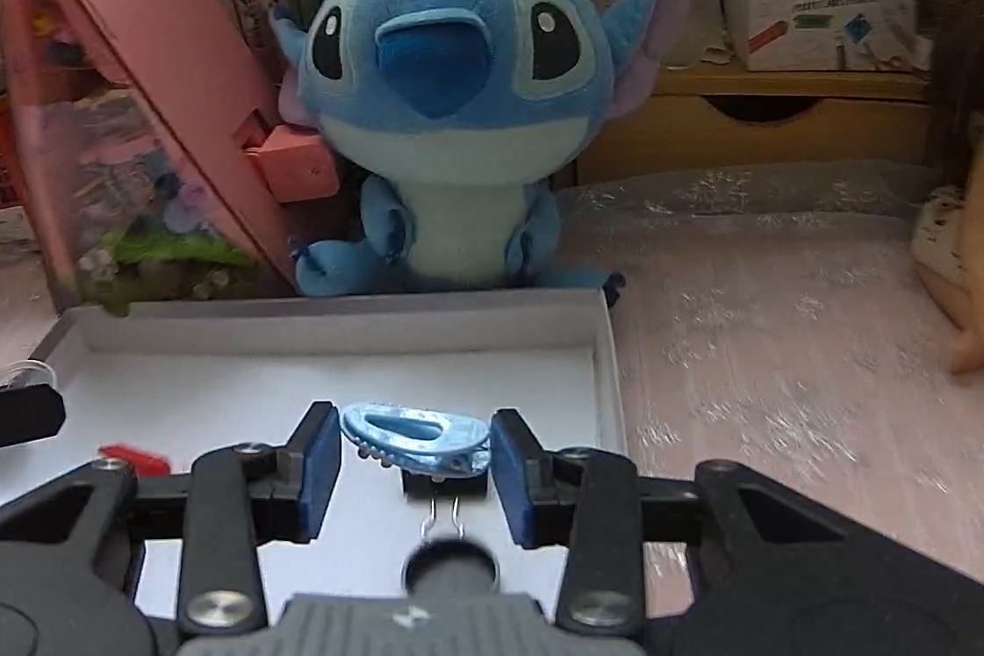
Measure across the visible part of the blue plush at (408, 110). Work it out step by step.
Physical span ≈ 18.6 cm
Opposite edges: (283, 113), (634, 107)
Apparent span = √((634 − 283)² + (113 − 107)²) = 351 px
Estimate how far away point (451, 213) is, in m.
0.299
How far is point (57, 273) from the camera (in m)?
0.371
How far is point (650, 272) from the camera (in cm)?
33.2
